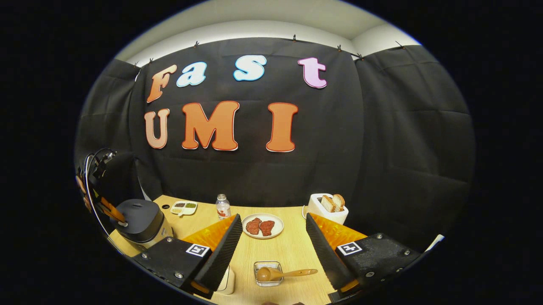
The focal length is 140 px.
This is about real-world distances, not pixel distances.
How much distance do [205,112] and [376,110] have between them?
1015mm

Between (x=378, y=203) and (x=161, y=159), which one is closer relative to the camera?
(x=378, y=203)

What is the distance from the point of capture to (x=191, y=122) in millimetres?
652

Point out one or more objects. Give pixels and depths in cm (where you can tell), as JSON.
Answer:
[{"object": "rice cooker", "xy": [142, 223]}, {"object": "divided dish", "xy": [183, 207], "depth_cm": 60.3}, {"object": "table", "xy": [293, 249], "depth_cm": 40.0}]

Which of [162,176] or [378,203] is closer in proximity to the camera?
[378,203]

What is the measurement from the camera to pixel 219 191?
2.473 ft

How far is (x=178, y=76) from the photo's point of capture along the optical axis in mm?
555

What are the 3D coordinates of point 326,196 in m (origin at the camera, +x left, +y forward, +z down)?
(-0.233, 0.528, 0.201)

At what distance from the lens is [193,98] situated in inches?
24.43

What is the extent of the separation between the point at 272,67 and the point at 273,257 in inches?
41.05

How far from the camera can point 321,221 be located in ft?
0.38

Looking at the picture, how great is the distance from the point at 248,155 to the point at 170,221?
0.61 metres

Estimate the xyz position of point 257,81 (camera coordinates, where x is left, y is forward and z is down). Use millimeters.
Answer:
(85, 652, -462)

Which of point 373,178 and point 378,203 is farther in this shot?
point 373,178

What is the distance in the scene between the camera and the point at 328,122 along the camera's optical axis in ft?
2.41

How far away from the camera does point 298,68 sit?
2.158 feet

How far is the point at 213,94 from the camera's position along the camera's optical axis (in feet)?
2.09

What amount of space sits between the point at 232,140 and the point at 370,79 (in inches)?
39.83
